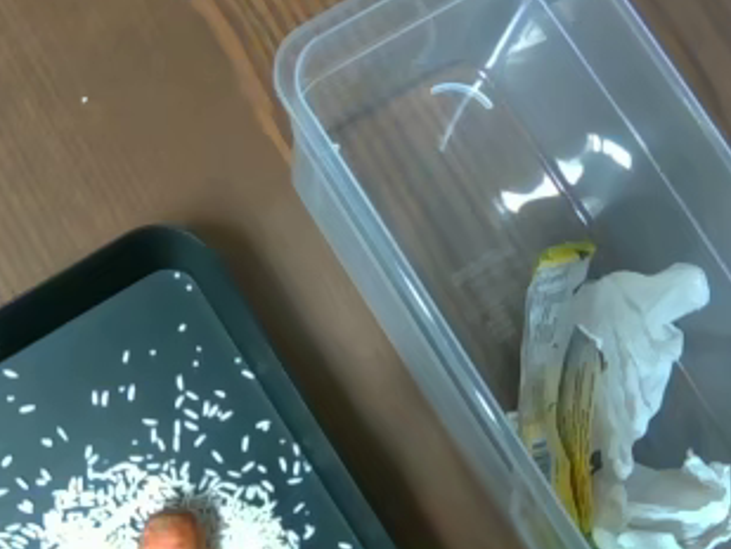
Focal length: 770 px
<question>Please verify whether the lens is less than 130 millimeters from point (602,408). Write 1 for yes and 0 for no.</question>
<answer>0</answer>
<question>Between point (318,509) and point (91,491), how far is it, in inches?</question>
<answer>Approximately 3.9 inches.</answer>
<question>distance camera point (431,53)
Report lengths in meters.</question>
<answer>Approximately 0.360 meters.</answer>
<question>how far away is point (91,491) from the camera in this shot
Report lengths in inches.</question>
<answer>Approximately 12.6 inches.</answer>
